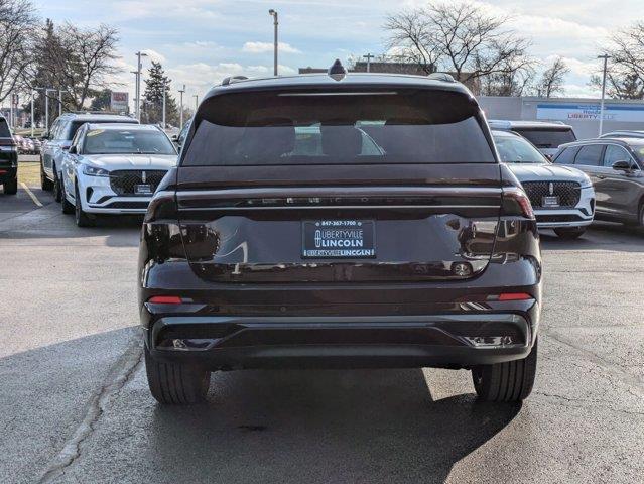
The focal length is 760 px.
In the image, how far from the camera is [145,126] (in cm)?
1478

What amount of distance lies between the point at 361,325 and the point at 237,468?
89 centimetres

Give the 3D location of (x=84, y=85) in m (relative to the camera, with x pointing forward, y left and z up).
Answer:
(53.34, 16.60, 10.94)

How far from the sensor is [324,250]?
3.54m

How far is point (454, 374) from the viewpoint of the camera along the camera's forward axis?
16.7ft

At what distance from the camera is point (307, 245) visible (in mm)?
3543

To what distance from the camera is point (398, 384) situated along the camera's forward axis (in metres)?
4.86

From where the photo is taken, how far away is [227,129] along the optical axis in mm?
4004

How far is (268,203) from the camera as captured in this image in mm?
3549

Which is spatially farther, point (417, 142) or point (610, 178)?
point (610, 178)

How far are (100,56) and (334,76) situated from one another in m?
51.3

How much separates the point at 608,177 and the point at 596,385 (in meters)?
9.66

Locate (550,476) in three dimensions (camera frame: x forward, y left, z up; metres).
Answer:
(3.50, -1.05, -1.07)

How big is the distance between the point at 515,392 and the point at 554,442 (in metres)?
0.43

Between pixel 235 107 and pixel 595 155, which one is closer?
pixel 235 107

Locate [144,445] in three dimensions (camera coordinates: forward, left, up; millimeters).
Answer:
(3842, 892, -1021)

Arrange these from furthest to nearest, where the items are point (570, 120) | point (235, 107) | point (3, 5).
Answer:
point (570, 120)
point (3, 5)
point (235, 107)

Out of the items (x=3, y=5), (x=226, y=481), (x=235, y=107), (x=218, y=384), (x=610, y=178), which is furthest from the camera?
(x=3, y=5)

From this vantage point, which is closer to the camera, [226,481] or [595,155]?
[226,481]

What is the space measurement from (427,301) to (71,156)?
11.6 metres

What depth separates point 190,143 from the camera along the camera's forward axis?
13.1 feet

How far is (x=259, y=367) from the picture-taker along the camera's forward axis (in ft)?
12.1

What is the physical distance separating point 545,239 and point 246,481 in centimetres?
1002
